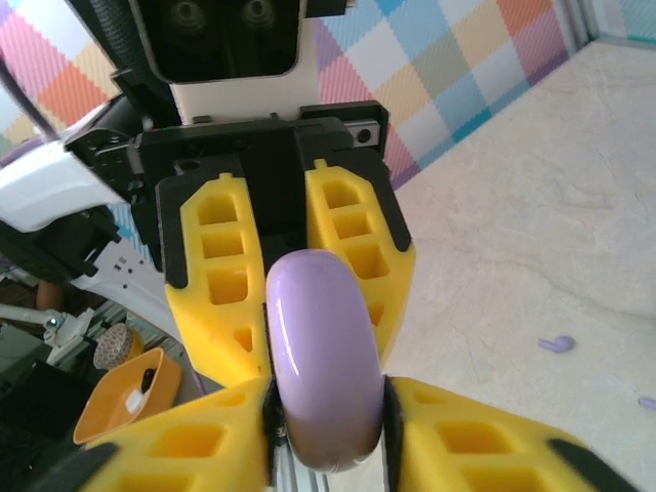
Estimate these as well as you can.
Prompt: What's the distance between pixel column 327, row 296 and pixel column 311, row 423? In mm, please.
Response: Looks like 23 millimetres.

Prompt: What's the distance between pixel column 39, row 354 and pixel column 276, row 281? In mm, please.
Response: Looks like 3866 millimetres.

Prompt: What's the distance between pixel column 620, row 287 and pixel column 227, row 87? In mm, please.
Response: Looks like 455 millimetres.

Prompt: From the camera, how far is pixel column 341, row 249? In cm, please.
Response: Roughly 11.2 centimetres.

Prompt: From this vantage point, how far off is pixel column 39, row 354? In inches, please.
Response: Estimated at 123.5 inches.

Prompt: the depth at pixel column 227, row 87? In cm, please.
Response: That's 14.0 centimetres.

